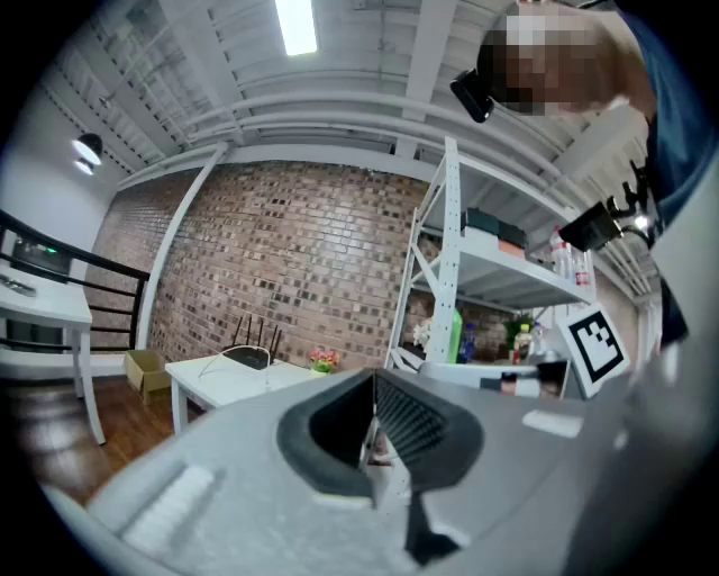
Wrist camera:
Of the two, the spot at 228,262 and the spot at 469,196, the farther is the spot at 228,262.
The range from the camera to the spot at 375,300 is 104 cm.
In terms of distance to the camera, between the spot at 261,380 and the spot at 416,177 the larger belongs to the spot at 416,177.
